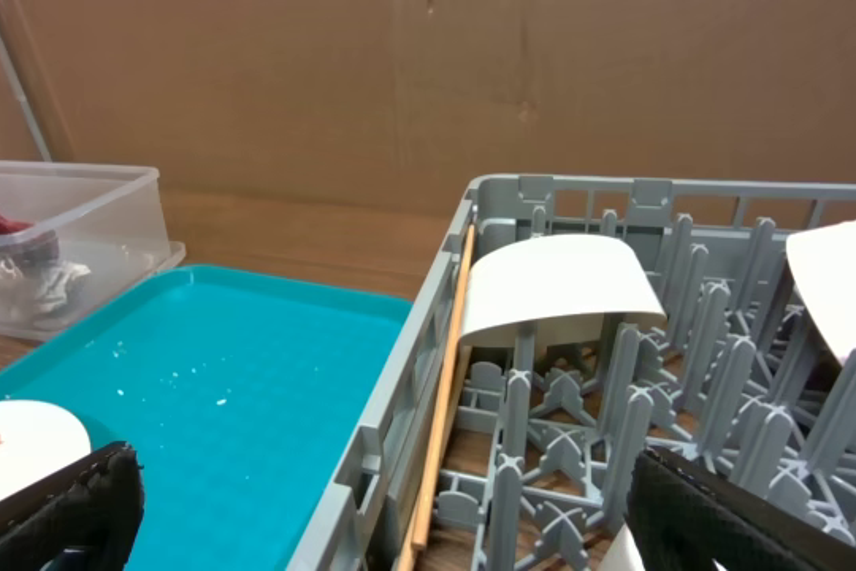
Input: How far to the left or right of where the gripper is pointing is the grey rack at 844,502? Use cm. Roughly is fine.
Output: right 23
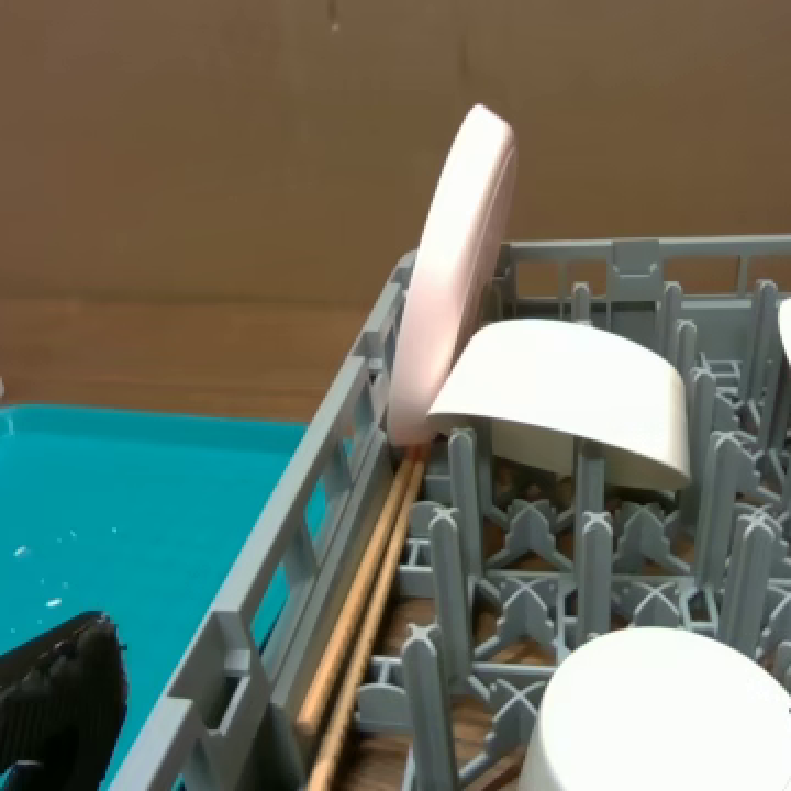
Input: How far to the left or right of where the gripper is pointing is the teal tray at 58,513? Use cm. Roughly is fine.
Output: left 23
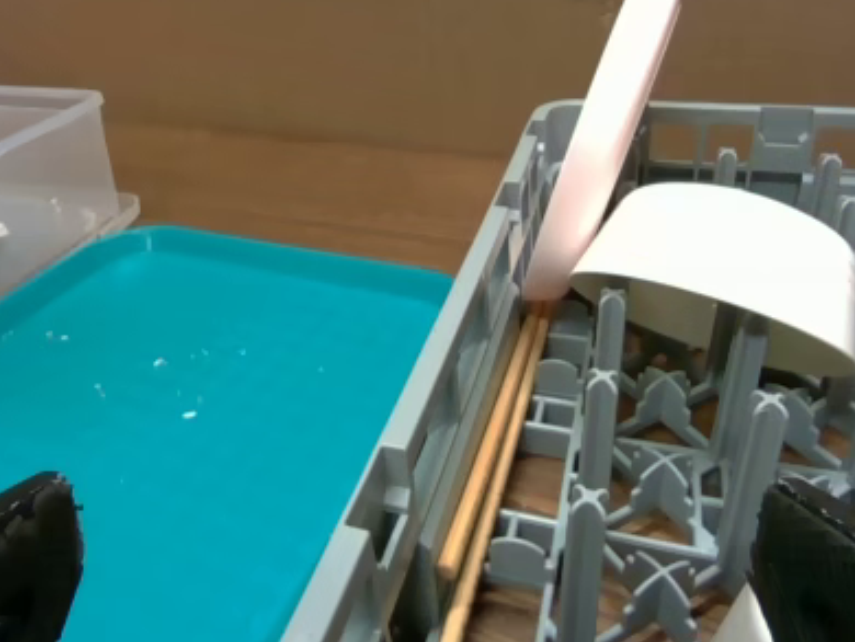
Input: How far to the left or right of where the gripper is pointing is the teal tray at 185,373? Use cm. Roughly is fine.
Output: left 13
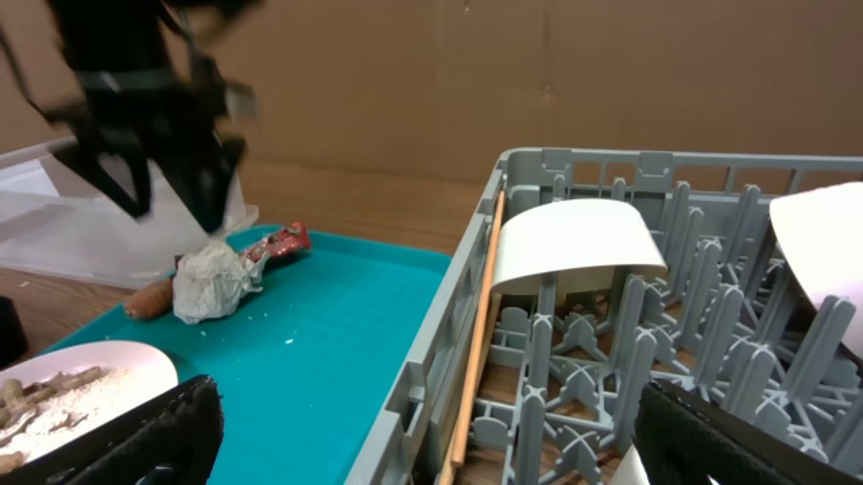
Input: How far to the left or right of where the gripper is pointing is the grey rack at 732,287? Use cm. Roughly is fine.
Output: right 17
